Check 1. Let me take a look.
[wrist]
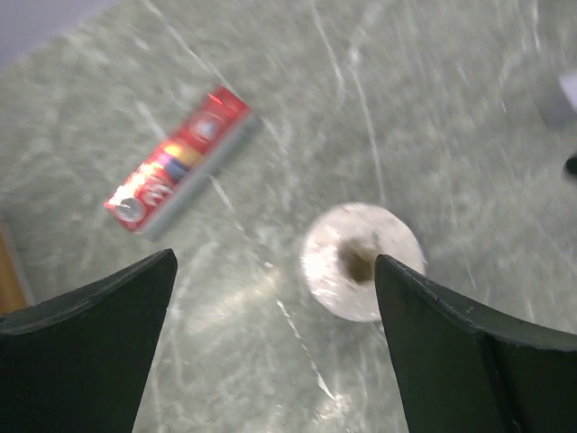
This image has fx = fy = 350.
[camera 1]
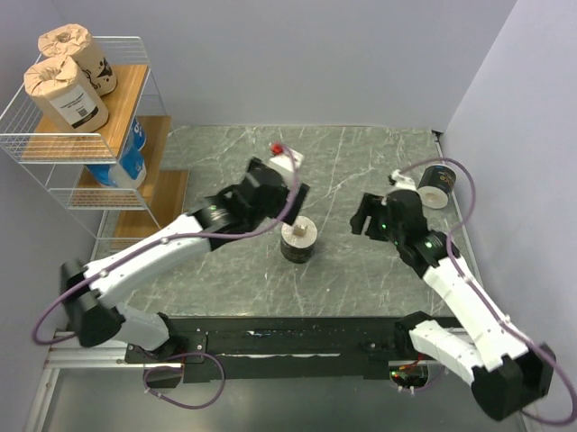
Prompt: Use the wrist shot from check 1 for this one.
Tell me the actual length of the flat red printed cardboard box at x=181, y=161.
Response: approximately 7.7 inches

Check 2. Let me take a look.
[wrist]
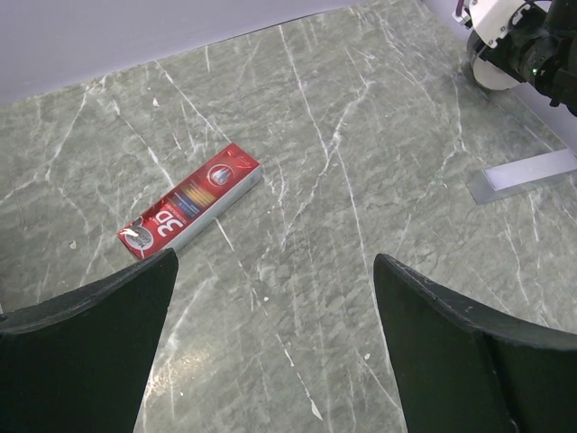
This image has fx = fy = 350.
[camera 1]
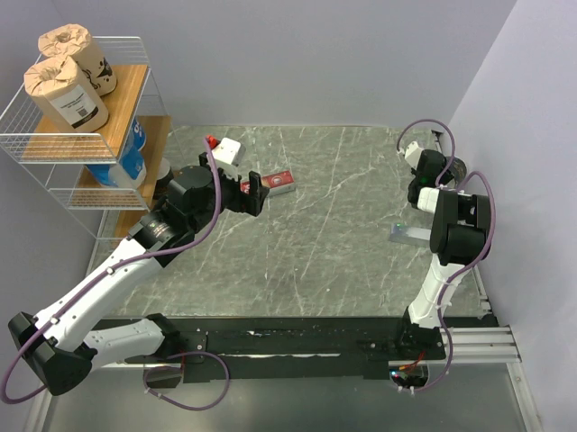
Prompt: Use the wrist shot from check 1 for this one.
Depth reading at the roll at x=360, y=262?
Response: approximately 11.5 inches

